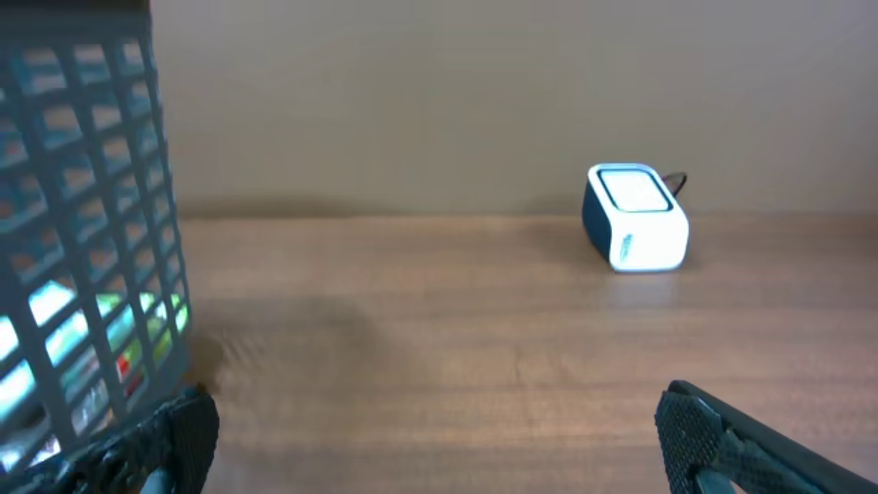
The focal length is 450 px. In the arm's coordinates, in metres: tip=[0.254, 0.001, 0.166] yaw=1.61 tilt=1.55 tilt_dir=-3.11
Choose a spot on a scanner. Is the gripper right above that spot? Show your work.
Scanner: at (634, 217)
Going straight down, the gripper lands: below the picture
Offset right in the picture ≈ 0.215 m
Offset up in the picture ≈ 0.375 m
Picture right, in the arm's axes = (cos(yaw), sin(yaw)) = (cos(1.61), sin(1.61)) = (-0.039, 0.999)
Picture up, in the arm's axes = (-sin(yaw), cos(yaw)) = (-0.999, -0.039)
Move = offset right × picture right + offset up × picture up = 0.215 × (-0.039, 0.999) + 0.375 × (-0.999, -0.039) = (-0.383, 0.200) m
Target = tip + move = (0.254, 0.001) + (-0.383, 0.200) = (-0.129, 0.201) m
Distance to move = √((-0.383)² + 0.200²) = 0.432 m
Lined up (within 0.02 m)? 0.432 ≥ 0.02, so no
